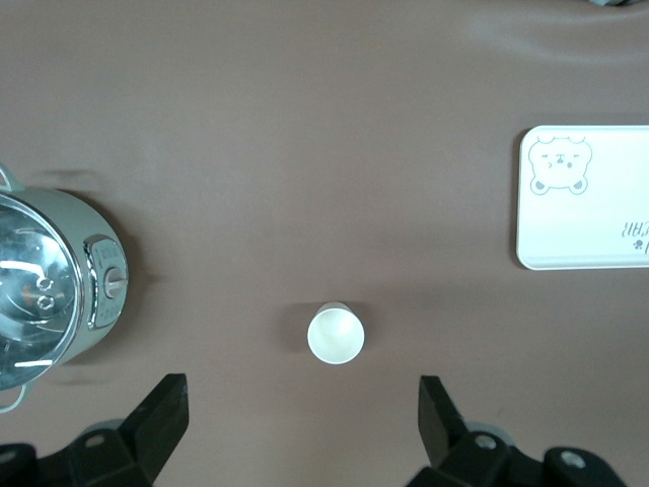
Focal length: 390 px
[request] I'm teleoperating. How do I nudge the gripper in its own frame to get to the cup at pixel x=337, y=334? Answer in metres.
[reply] Move 0.023 m right, 0.090 m down and 0.372 m forward.
